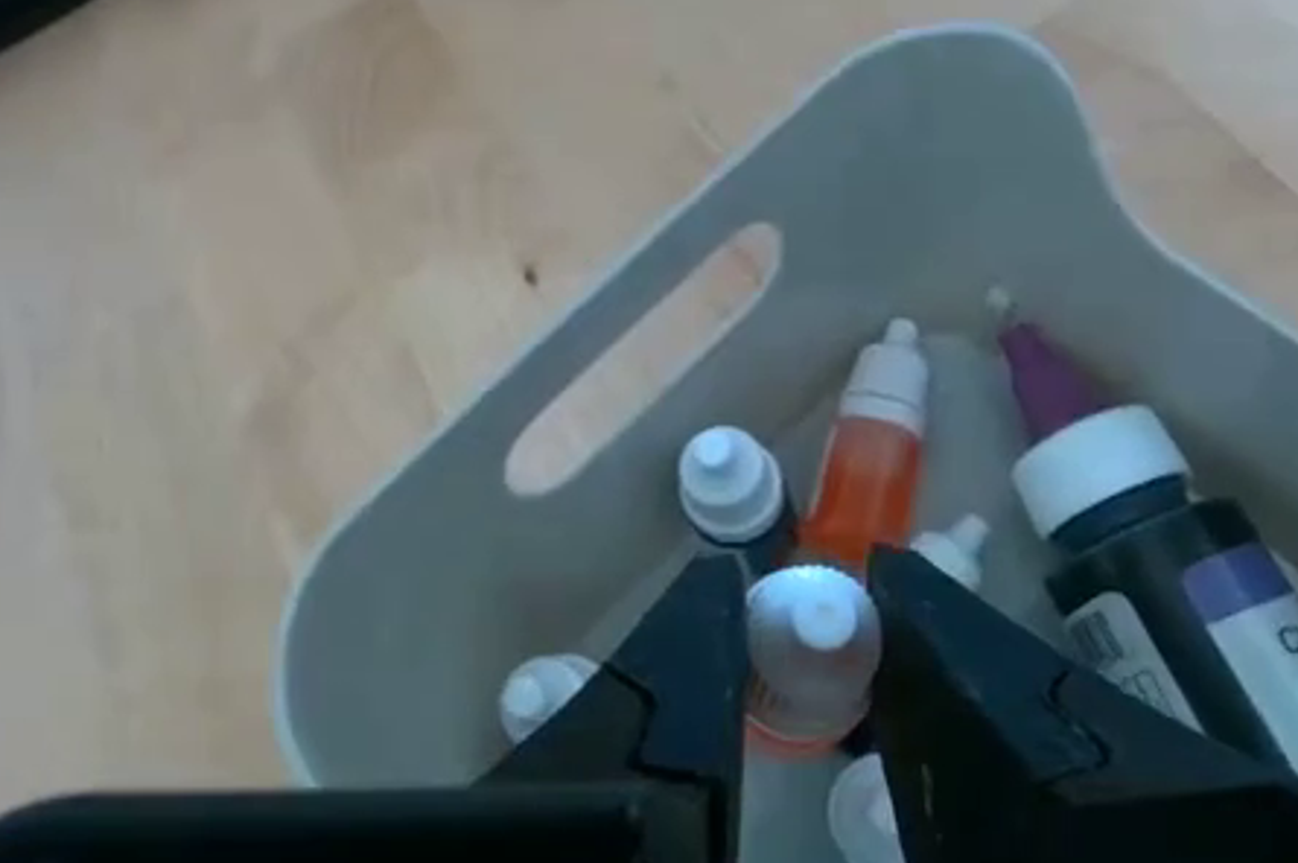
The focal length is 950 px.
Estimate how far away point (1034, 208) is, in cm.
15.8
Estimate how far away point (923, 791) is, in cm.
8.1
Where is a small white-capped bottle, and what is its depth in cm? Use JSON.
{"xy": [812, 625], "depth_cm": 8.7}
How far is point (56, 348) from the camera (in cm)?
25.7
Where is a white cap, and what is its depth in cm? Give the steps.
Pixel: (1112, 450)
Edge pixels: (1022, 495), (1164, 434)
Size in pixels = √((1164 - 1022)² + (495 - 434)²) = 155 px
Physical size ≈ 2.6 cm
Depth = focal length · physical size / size in pixels = 950 · 2.6 / 155 = 15.9 cm
